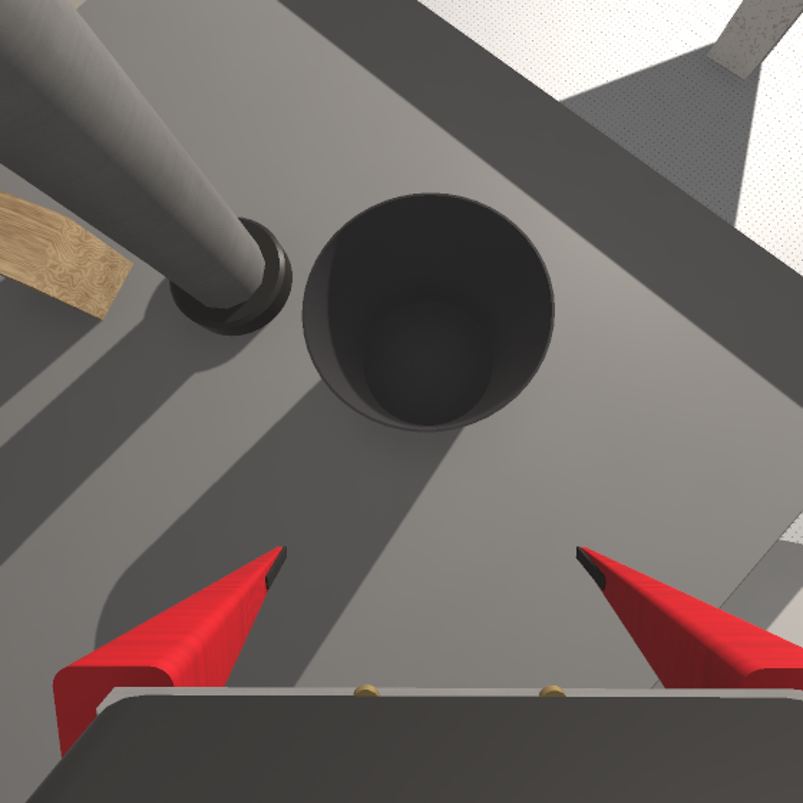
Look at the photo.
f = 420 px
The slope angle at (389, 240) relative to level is 83 degrees.
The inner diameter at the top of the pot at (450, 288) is 12.1 cm.
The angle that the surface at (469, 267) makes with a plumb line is 7 degrees.
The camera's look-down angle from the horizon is 79 degrees.
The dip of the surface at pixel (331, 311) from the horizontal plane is 83 degrees.
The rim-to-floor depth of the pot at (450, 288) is 10.3 cm.
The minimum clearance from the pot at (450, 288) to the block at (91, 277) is 19.5 cm.
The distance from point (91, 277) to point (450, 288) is 26.6 cm.
